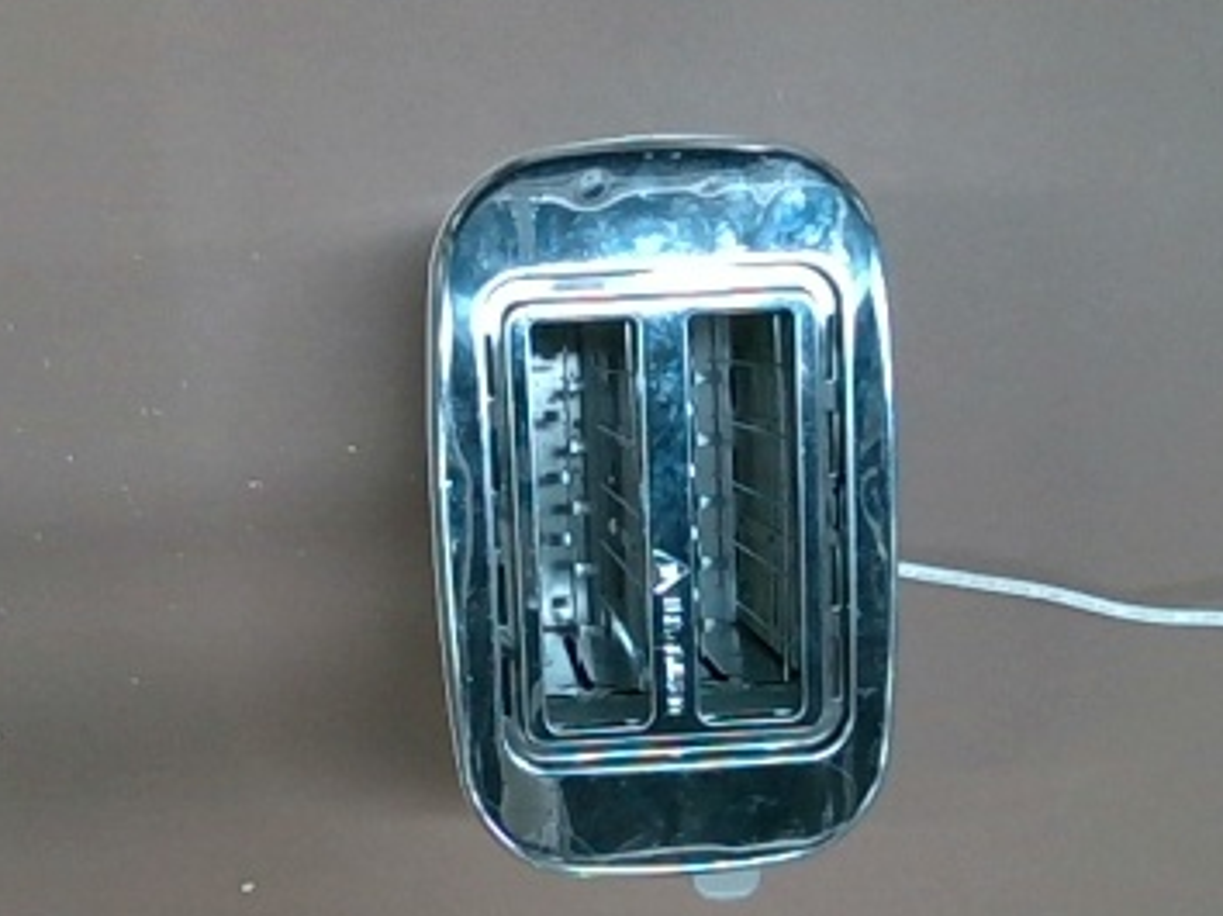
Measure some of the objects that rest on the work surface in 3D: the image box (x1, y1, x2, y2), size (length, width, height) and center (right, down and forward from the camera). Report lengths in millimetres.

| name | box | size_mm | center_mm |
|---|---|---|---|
| silver toaster | [428, 138, 898, 875] | [243, 150, 182] | [8, 13, 540] |

